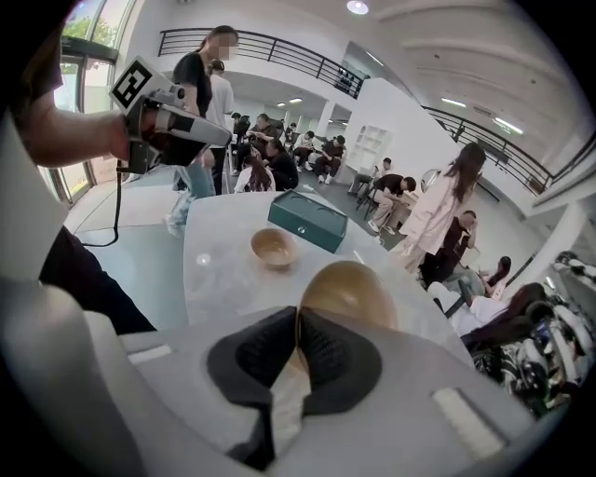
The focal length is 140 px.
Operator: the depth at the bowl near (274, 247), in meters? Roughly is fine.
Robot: roughly 0.38 m
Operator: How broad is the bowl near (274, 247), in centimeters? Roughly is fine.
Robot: roughly 12 cm
